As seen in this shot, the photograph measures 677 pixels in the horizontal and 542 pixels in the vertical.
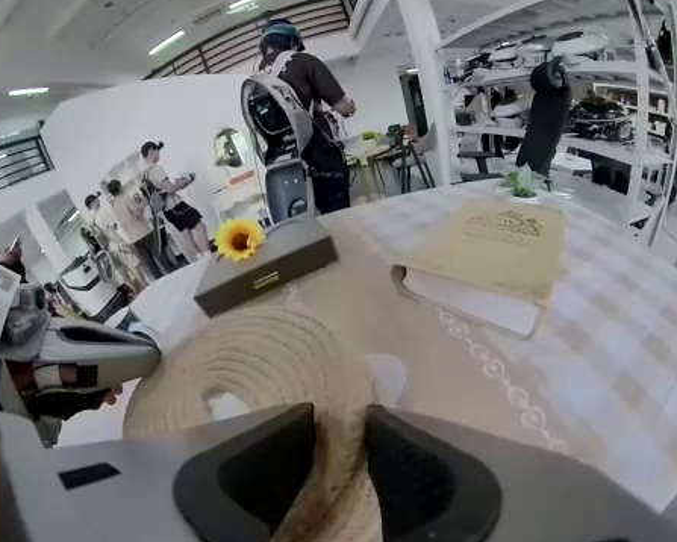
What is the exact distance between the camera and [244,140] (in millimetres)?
2872

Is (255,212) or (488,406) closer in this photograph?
(488,406)

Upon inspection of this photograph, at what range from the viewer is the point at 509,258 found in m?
0.20

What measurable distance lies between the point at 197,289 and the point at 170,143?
11.861 ft

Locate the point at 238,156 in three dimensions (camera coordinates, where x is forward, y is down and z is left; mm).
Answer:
(2952, -1629, 1395)

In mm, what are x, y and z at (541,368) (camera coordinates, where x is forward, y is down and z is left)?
(141, 77, -168)

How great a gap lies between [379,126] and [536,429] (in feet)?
19.47

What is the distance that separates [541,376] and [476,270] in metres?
0.11

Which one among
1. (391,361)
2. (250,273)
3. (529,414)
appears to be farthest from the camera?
(250,273)

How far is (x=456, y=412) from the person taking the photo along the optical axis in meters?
0.14

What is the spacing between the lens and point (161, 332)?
0.37 meters

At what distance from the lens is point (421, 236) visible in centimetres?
36.8

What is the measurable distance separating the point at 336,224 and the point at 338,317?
30.1 centimetres

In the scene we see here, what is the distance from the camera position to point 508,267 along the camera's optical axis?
0.19 meters

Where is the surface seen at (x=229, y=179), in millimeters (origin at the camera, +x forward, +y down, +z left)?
(3033, -1332, 1549)

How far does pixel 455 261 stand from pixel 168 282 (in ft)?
2.35

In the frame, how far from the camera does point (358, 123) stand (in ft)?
15.55

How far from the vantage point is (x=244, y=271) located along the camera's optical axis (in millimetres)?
333

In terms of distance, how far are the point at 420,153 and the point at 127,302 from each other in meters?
4.50

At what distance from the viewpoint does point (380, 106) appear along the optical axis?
15.325 feet

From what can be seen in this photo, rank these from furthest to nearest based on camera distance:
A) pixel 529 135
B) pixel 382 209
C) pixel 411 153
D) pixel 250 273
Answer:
pixel 411 153 → pixel 529 135 → pixel 382 209 → pixel 250 273

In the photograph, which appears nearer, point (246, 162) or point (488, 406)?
point (488, 406)

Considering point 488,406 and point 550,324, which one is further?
point 550,324
